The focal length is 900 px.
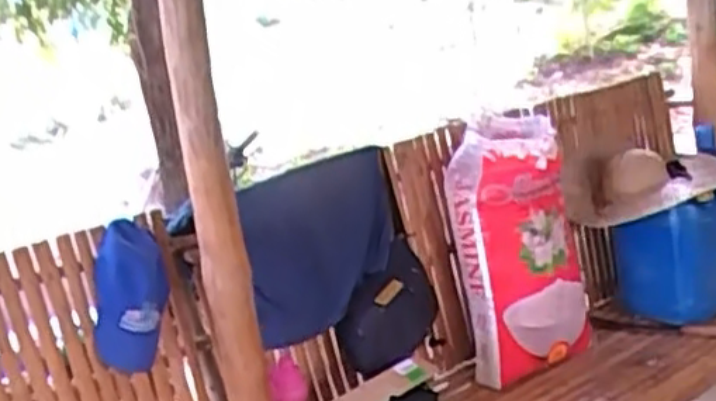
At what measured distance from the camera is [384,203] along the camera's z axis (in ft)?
6.754

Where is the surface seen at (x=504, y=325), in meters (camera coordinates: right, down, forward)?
(0.352, 0.302, 2.163)

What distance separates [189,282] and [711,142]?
157.2 centimetres

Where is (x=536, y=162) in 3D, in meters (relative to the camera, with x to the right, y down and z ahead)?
(0.427, -0.091, 2.149)

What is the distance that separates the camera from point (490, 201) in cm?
207.6

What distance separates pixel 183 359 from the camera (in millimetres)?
1929

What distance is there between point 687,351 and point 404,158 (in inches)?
34.39

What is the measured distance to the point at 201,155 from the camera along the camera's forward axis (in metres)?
1.671

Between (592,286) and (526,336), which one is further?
(592,286)

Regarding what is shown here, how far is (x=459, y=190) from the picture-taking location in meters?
2.164

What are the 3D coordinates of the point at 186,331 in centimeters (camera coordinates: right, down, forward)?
(-36.1, 27.6, 190.9)

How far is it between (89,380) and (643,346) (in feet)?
4.400

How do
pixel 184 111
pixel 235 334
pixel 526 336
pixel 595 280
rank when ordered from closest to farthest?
pixel 184 111 → pixel 235 334 → pixel 526 336 → pixel 595 280

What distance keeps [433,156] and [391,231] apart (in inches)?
11.27

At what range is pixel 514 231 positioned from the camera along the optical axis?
2116 millimetres

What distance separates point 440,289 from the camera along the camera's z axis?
7.432 feet

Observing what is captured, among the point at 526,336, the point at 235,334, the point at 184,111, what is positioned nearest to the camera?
the point at 184,111

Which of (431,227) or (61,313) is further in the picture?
(431,227)

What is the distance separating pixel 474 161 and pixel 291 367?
2.110ft

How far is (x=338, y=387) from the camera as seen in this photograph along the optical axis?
204.3 centimetres

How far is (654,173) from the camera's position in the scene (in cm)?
242.5

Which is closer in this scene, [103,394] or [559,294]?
[103,394]

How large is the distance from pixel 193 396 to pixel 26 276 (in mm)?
454
